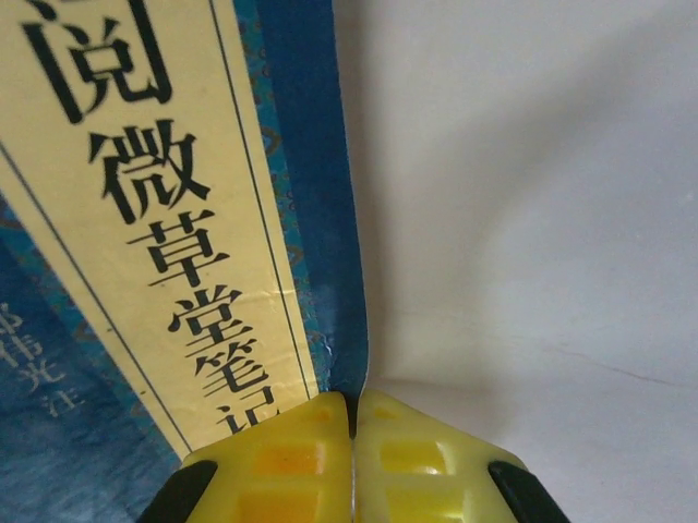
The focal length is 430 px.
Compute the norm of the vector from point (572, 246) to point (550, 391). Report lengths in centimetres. 3.4 cm
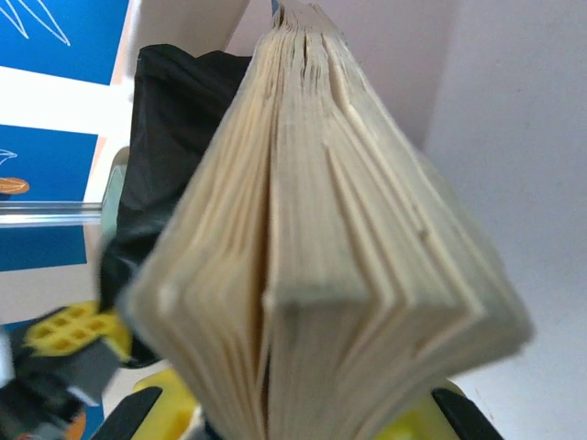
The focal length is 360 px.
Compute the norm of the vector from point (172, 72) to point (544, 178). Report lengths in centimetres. 36.3 cm
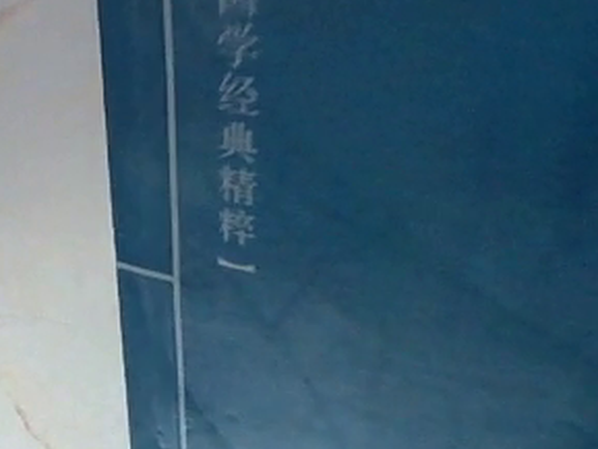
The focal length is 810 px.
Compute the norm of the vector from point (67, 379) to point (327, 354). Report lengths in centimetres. 5.0 cm
